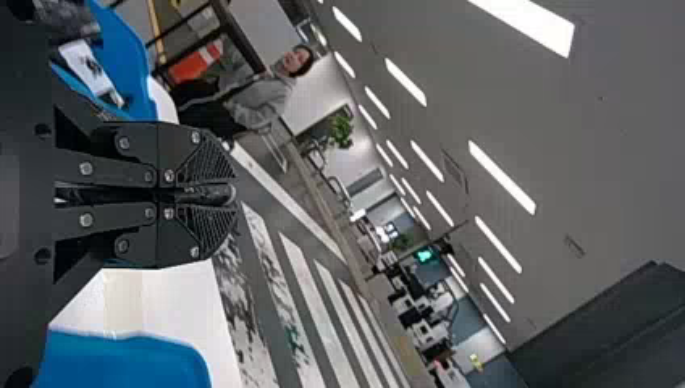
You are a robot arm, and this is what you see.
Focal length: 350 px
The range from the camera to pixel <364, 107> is 8.43 m.
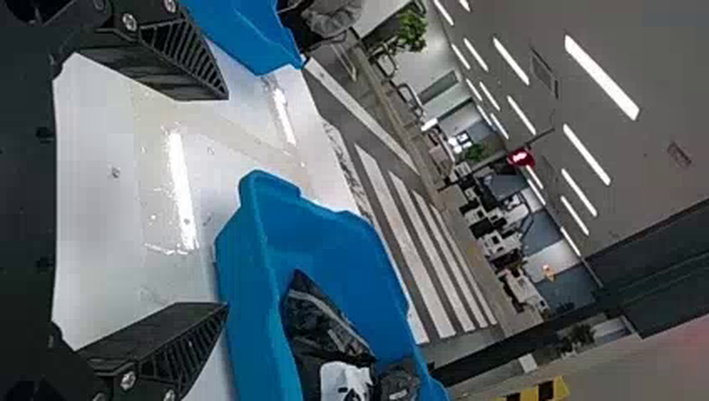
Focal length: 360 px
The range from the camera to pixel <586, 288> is 10.98 m.
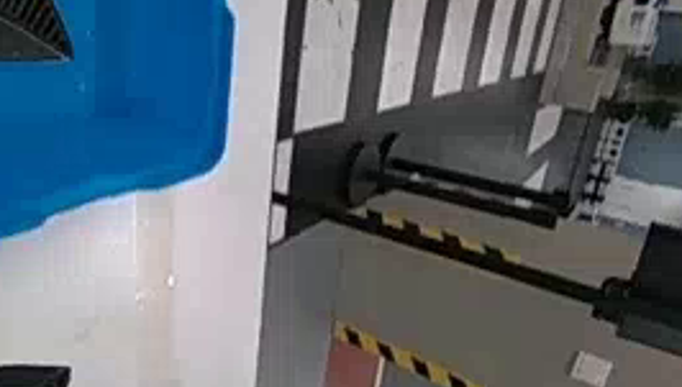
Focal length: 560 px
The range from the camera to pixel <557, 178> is 9.63 m.
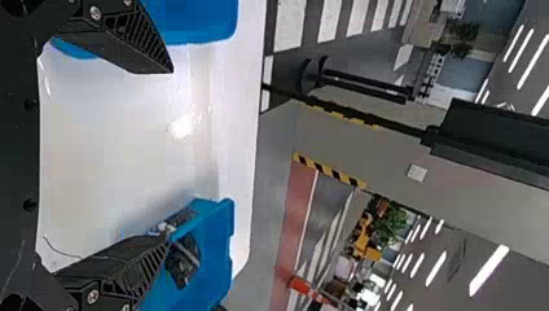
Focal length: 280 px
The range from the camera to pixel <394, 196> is 2.52 m.
